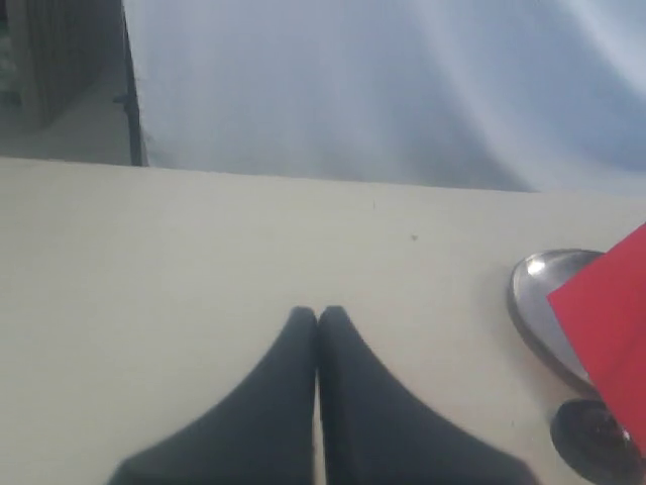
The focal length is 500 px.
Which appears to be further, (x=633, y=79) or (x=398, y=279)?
(x=633, y=79)

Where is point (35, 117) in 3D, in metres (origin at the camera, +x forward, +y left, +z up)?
(2.554, 1.453, 0.522)

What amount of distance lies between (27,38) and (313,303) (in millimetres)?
2534

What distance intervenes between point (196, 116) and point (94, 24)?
2254mm

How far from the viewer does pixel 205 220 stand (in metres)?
0.59

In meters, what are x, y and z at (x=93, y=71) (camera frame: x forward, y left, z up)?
(2.931, 1.333, 0.871)

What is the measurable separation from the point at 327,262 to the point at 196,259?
14.0 centimetres

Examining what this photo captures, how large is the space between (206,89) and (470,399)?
84.3 cm

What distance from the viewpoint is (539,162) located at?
121.8cm

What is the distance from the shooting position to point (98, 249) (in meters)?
0.51

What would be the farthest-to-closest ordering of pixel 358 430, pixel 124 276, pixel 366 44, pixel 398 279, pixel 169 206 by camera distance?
pixel 366 44 → pixel 169 206 → pixel 398 279 → pixel 124 276 → pixel 358 430

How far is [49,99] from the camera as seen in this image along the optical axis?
260.5cm

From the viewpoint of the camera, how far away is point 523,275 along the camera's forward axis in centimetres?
54.9

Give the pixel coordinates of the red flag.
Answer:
(610, 314)

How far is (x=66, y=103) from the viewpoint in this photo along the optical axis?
8.997ft

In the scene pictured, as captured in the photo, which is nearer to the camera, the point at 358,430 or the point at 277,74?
the point at 358,430

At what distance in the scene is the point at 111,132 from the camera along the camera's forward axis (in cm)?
257.5

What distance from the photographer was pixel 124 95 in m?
1.07
